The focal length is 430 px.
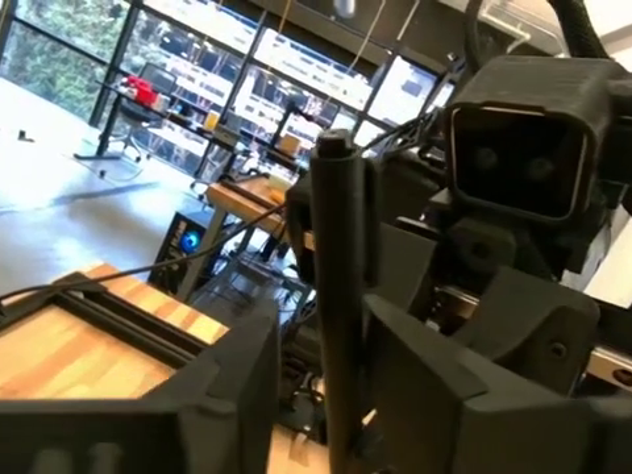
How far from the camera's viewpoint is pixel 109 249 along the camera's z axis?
252.4 centimetres

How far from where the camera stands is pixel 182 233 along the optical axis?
2334 millimetres

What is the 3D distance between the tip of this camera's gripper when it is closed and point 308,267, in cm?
10.8

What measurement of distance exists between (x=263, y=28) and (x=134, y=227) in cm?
209.3

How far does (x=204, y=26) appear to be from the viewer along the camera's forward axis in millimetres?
3767

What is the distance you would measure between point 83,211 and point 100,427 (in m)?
3.206

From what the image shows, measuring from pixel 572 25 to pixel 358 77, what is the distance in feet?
12.441

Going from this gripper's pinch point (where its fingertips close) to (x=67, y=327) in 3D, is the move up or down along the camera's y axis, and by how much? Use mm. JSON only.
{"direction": "down", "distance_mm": 107}

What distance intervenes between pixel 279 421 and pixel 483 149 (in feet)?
1.807

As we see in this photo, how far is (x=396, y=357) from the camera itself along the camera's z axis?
0.082 meters

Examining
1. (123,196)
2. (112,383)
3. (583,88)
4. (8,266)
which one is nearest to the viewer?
(583,88)

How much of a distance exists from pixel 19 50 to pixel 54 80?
0.455m

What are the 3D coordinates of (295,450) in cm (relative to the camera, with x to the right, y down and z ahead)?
(-2.9, 29.3, 57.8)

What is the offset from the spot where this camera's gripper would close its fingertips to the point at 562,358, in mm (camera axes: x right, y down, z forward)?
(73, 16, 23)

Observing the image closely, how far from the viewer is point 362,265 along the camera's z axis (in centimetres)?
9.3

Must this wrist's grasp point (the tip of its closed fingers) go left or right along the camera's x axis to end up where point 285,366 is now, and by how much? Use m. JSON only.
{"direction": "left", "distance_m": 0.045}

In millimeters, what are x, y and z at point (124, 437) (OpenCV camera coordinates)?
(-16, 17, 35)

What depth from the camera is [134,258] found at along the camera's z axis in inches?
101.51

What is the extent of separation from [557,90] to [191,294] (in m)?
2.231

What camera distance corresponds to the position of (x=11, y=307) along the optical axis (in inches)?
20.31

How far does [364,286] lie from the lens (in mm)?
96

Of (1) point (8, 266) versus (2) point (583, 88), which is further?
(1) point (8, 266)

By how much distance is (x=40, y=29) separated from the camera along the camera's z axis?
3.886 meters

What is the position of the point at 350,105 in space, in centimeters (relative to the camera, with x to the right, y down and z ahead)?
(29.5, -114.6, 378.4)

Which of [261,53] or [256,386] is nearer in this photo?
[256,386]

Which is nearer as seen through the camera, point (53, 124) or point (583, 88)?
point (583, 88)

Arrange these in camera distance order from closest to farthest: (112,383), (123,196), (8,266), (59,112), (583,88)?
(583,88), (112,383), (8,266), (123,196), (59,112)
